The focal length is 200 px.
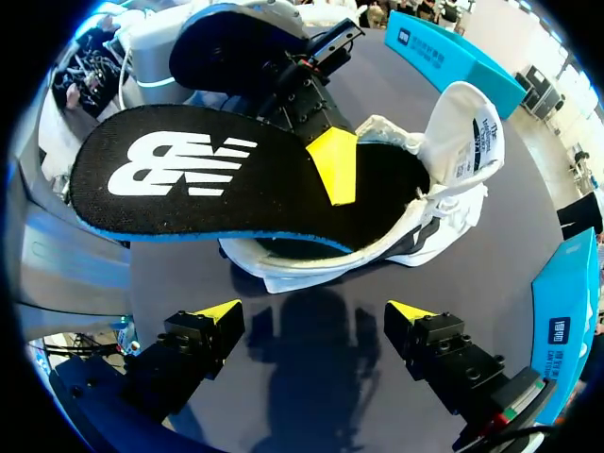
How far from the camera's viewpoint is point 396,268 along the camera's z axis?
20.0cm

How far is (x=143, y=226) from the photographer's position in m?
0.040

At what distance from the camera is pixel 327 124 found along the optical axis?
0.090 metres

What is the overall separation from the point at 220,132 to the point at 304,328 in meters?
0.183

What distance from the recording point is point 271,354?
0.573ft

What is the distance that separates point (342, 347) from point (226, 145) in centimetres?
19.8

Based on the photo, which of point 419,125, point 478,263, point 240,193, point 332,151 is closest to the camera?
point 240,193

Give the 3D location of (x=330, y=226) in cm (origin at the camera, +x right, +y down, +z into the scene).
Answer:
(0.7, -0.2, 9.5)

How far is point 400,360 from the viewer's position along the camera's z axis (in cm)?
17.0

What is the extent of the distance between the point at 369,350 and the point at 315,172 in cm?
18.2

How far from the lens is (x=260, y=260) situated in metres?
0.109

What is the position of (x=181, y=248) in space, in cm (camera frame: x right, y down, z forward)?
(-16.6, 2.1, 20.6)

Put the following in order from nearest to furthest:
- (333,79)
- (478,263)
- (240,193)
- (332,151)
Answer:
(240,193), (332,151), (478,263), (333,79)

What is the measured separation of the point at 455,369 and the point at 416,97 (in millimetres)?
433

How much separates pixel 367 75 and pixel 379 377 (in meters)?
0.511

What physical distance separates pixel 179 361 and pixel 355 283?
176mm

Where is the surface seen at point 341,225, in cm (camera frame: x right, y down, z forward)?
(1.3, -0.4, 10.1)

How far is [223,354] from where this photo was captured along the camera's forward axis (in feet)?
0.243

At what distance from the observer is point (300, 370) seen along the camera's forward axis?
170 mm

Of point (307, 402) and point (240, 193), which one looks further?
point (307, 402)

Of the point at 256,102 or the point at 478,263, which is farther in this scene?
the point at 478,263

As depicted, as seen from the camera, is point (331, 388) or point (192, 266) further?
point (192, 266)

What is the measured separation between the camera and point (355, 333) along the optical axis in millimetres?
181
